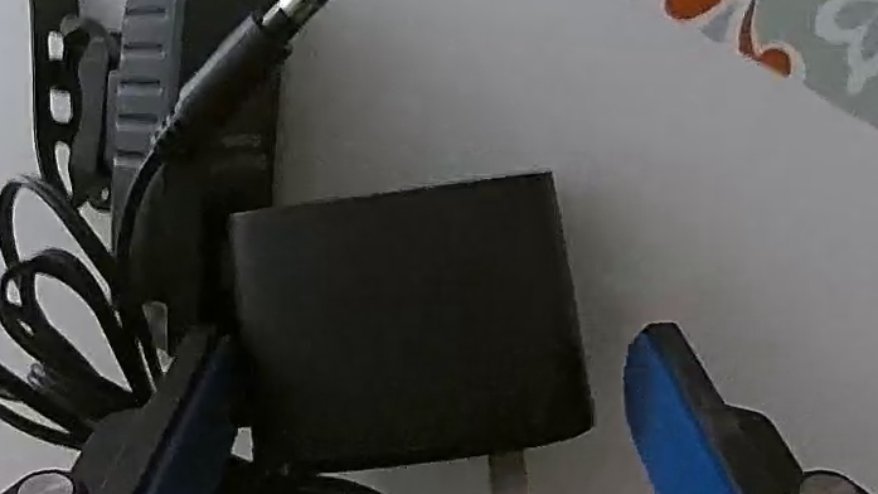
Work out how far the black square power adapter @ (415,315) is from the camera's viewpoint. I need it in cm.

around 11.1 centimeters

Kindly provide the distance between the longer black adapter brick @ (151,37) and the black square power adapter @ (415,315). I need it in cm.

around 6.1 centimeters

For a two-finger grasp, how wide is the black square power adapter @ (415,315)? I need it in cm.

around 5.0 centimeters

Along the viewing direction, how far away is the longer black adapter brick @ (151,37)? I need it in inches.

around 4.8 inches

